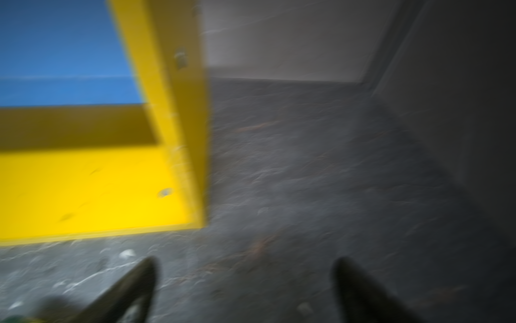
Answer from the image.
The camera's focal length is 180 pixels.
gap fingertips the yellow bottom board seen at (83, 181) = 0.211 m
